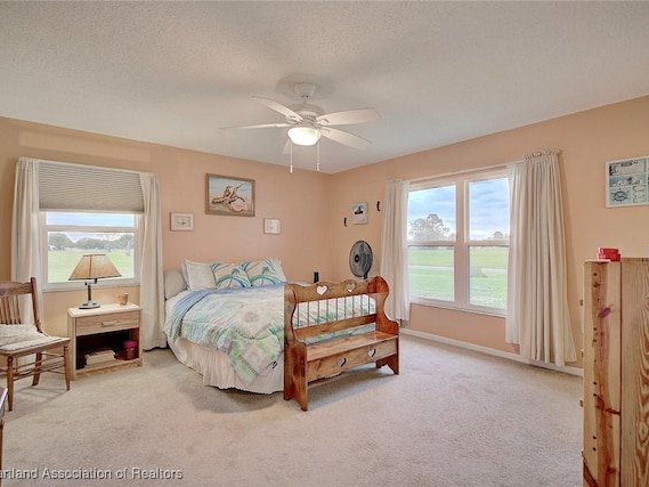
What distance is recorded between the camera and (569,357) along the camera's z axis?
303 cm

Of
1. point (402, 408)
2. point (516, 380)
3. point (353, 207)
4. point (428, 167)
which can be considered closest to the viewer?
point (402, 408)

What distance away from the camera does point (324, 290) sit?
2.94 m

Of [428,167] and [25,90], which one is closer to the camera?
[25,90]

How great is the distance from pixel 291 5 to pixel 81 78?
1.80 m

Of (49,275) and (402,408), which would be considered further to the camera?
(49,275)

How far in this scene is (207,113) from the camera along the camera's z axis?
3.21 m

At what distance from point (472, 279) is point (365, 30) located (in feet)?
9.93

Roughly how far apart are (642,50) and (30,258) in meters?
5.13

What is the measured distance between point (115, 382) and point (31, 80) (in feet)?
8.21

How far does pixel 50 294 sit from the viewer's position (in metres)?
3.59

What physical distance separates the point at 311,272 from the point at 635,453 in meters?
4.75

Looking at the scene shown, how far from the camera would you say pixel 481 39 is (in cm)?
197

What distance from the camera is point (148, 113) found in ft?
10.5

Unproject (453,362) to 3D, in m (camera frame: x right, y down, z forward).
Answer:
(1.34, 1.23, 3.45)

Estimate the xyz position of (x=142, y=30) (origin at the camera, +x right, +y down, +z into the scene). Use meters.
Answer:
(-1.03, -1.21, 1.98)

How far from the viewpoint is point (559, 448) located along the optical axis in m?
1.97

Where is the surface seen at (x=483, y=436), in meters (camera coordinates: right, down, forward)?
(1.02, 1.24, 2.13)

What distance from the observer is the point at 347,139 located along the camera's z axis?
2.88m

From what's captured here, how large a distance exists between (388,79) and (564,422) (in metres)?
2.71

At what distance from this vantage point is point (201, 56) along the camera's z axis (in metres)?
2.23

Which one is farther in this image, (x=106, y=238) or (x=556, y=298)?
(x=106, y=238)

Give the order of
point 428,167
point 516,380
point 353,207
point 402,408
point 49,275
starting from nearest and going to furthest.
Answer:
point 402,408 < point 516,380 < point 49,275 < point 428,167 < point 353,207
